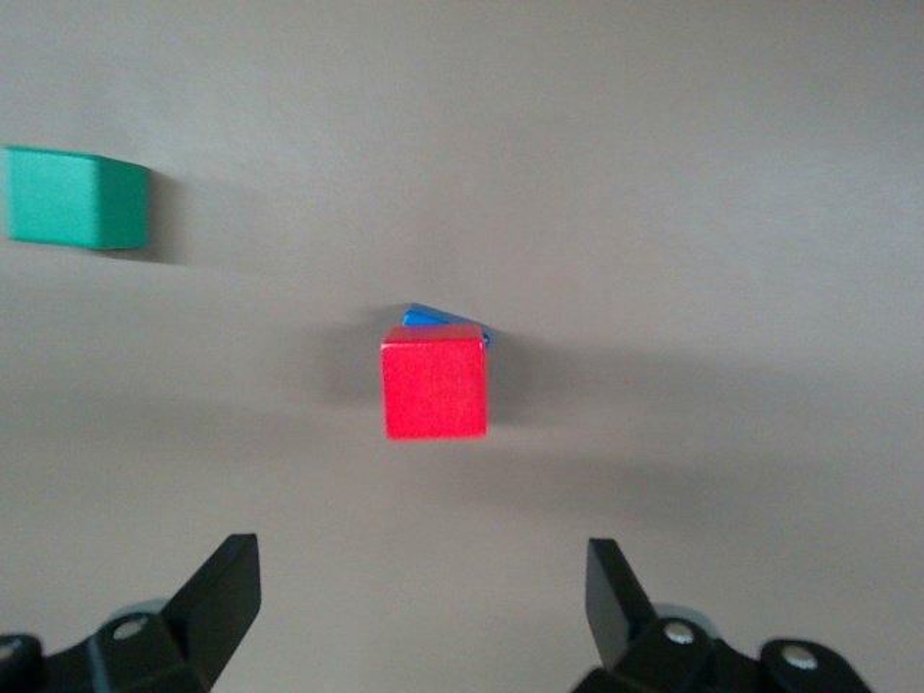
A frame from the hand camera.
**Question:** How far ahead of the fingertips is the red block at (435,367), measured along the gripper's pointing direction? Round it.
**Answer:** Approx. 0.11 meters

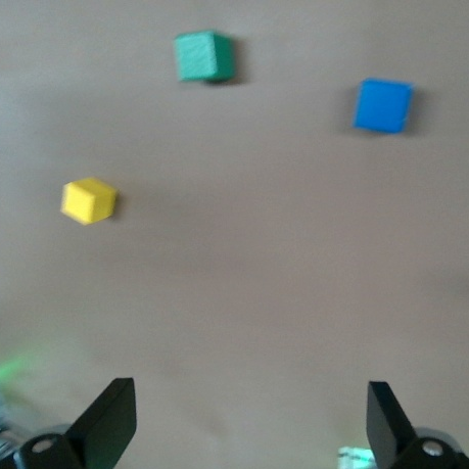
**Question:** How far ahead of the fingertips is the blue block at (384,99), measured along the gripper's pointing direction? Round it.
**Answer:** Approx. 0.26 meters

